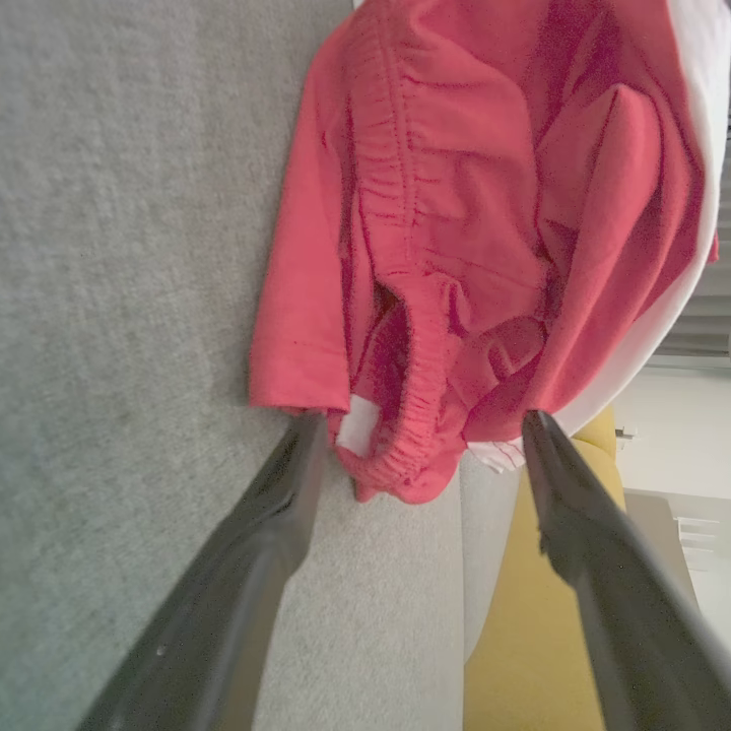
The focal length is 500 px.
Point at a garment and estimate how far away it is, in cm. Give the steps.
Position in the image: (483, 203)
Endpoints: (275, 231), (710, 262)
Apparent size = sqrt((710 - 275)^2 + (262 - 231)^2) = 436 px
Actual size: about 12.1 cm
Distance = focal length * actual size / apparent size = 500 * 12.1 / 436 = 13.9 cm
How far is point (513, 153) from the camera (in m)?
0.138
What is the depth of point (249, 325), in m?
0.137
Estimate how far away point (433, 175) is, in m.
0.143
